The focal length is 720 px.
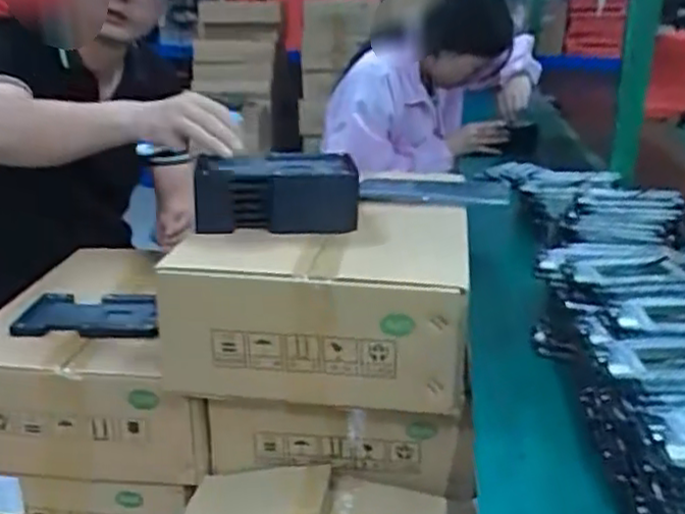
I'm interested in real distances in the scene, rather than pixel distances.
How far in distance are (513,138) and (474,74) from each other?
0.625 feet

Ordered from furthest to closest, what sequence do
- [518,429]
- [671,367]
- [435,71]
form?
[435,71], [518,429], [671,367]

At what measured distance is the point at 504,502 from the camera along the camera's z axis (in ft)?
1.829

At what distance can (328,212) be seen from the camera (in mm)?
850

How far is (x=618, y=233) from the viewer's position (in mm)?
1043

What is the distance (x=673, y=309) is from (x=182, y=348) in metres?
0.484

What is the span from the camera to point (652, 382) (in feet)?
1.806

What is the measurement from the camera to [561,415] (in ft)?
2.276

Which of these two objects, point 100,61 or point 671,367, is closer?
point 671,367

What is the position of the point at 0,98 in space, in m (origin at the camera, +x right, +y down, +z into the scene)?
(-0.439, -0.203, 0.930)

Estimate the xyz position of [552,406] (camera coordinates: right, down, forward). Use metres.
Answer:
(0.208, 0.147, 0.714)

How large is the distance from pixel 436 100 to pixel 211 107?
3.360 feet

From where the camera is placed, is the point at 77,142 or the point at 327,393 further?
the point at 77,142

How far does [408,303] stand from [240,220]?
26.7 centimetres

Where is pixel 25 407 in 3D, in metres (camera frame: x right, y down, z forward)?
(-0.359, 0.171, 0.822)

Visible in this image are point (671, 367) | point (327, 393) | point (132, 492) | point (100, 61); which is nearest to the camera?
point (671, 367)

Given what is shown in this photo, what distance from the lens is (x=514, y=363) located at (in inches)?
30.63

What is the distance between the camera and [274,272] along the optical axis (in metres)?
0.703

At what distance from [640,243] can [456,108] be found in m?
0.817

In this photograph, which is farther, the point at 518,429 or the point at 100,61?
the point at 100,61

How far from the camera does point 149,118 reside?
825mm

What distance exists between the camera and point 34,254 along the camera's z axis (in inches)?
46.51

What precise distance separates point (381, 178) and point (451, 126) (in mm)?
896
